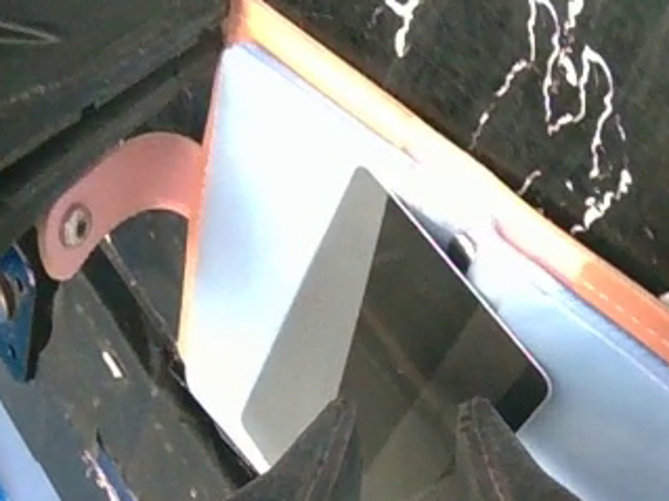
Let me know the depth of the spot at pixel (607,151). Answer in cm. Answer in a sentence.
The spot at pixel (607,151) appears at a camera distance of 13.4 centimeters.
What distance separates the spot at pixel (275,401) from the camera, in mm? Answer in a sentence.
The camera is separated from the spot at pixel (275,401) by 203 millimeters.
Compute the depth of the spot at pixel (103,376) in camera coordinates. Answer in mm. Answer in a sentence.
Measured from the camera, the spot at pixel (103,376) is 322 millimeters away.
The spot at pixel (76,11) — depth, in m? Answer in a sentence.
From the viewpoint of this photo, the spot at pixel (76,11) is 0.174 meters away.
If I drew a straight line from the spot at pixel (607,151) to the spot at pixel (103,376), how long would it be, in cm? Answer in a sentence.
A string stretched from the spot at pixel (607,151) to the spot at pixel (103,376) would measure 23.1 centimeters.
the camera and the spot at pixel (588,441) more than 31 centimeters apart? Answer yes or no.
no
